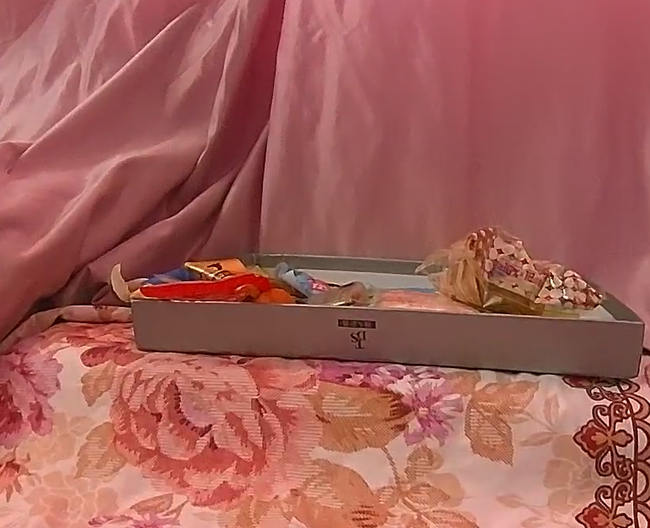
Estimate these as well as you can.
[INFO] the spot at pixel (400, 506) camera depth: 300 mm
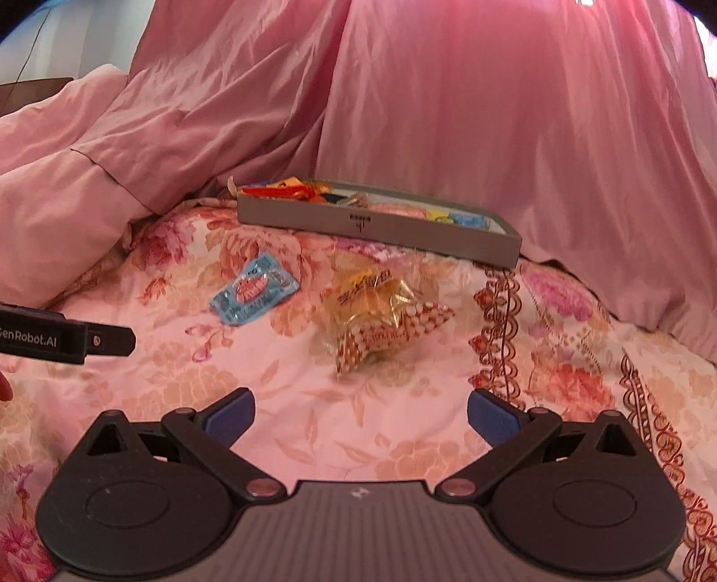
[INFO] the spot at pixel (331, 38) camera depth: 450 mm
